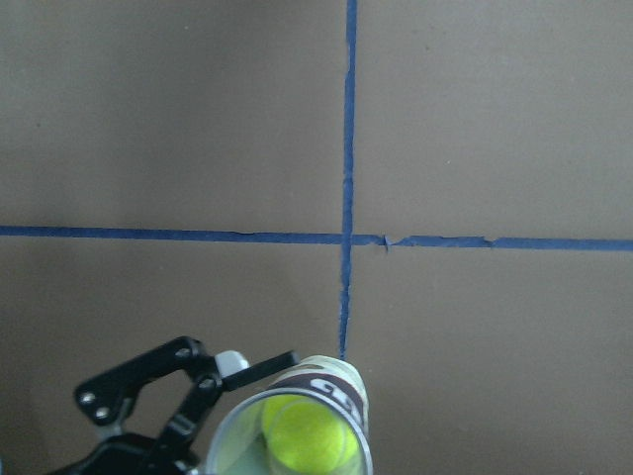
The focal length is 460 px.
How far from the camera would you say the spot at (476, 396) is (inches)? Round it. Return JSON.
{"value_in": 16}
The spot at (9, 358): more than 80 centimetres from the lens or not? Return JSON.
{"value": false}
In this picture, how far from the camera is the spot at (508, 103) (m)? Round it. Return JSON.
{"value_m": 0.43}
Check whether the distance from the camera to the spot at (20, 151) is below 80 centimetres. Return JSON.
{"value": true}
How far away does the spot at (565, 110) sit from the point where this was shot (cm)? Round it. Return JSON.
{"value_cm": 42}
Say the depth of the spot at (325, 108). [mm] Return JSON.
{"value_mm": 445}
